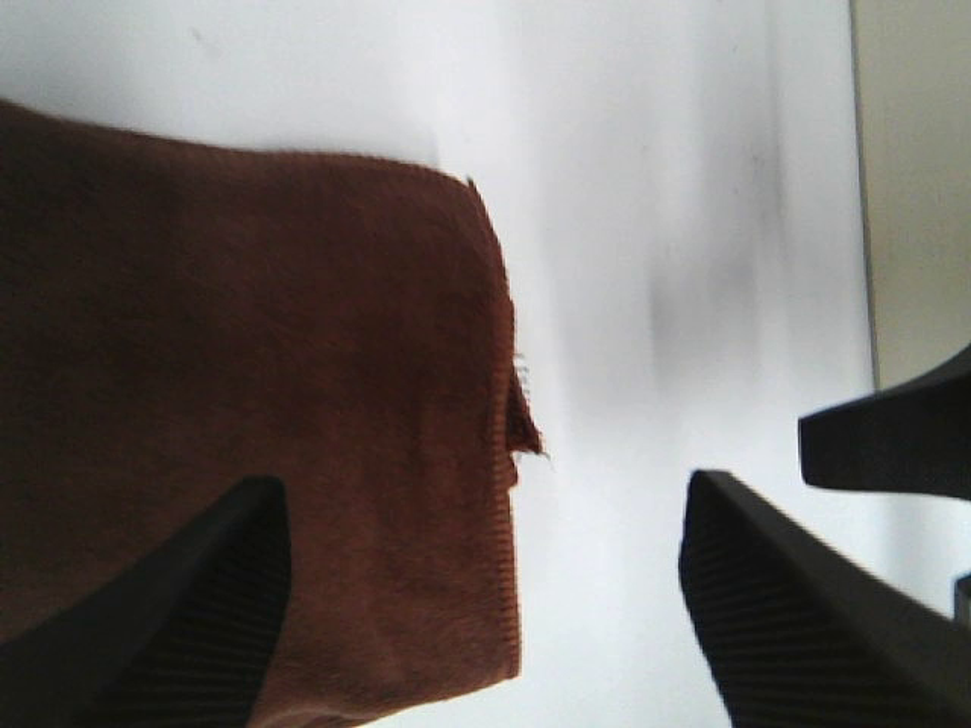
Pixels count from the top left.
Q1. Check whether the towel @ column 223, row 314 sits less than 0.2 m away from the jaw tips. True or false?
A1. true

